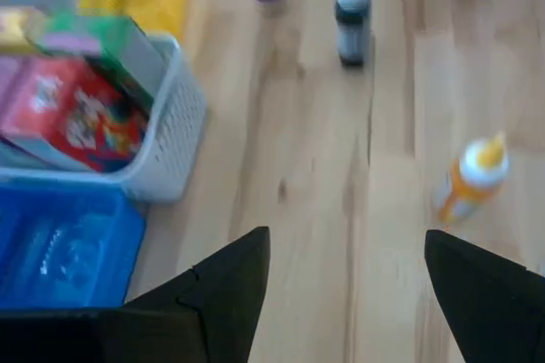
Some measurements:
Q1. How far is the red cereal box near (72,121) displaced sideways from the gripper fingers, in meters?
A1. Left 0.197 meters.

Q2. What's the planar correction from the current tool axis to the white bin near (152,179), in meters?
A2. Left 0.153 meters, down 0.036 meters.

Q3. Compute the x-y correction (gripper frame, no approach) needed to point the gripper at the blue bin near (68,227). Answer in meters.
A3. Left 0.268 meters, down 0.099 meters.

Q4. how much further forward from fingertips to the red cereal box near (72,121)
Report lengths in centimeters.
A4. 14.9 centimeters.

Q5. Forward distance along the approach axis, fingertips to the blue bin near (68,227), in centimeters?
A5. 20.0 centimeters.

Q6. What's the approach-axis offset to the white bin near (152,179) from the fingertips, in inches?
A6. 6.6 inches.

